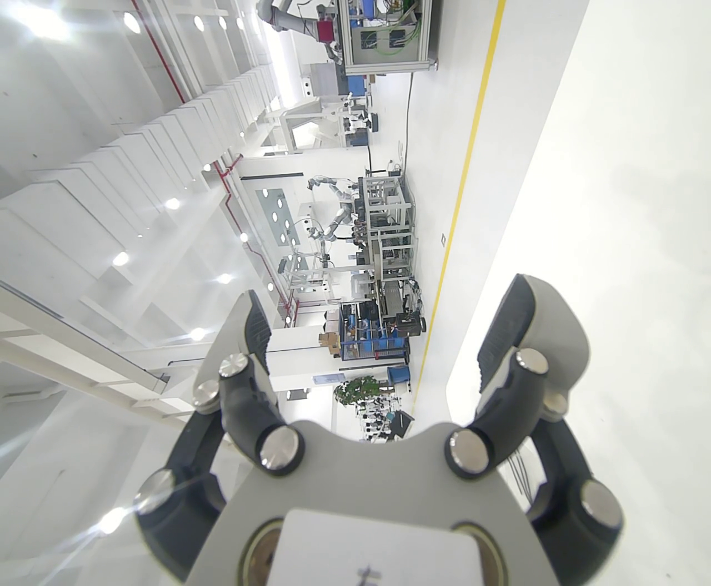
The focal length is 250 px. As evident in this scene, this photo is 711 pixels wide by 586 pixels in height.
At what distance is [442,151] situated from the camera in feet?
8.456

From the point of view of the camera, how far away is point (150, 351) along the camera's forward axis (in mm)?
4441

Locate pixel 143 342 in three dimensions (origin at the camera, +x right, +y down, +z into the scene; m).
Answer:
(-4.006, 1.169, 4.241)

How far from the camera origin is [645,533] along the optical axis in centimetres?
21.0

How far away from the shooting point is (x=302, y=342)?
6.213 m

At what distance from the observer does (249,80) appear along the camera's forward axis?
4.733 meters

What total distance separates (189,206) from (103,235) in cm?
222.9

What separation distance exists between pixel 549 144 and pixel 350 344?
572.8 centimetres

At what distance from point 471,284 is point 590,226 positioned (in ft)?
6.800

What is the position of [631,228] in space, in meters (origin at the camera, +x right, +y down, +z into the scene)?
(0.214, -0.038, 0.207)

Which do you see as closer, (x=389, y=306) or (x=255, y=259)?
(x=389, y=306)

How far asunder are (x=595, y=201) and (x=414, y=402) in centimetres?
609.1

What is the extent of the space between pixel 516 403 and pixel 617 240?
0.800 feet

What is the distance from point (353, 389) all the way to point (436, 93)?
231.28 inches

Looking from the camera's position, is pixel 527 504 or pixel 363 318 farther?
pixel 363 318

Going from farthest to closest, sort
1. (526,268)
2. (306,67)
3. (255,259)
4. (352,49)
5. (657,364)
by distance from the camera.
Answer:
(255,259)
(306,67)
(352,49)
(526,268)
(657,364)

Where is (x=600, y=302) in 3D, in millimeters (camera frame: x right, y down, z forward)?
(218, 28, 241)

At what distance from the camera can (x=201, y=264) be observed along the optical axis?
511.7 cm

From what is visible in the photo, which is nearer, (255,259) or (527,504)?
(527,504)

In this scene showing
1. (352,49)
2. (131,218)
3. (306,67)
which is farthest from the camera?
(306,67)

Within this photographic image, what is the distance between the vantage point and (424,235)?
12.112ft

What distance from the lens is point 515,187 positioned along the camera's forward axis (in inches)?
58.74

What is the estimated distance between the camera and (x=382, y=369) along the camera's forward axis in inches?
237.89
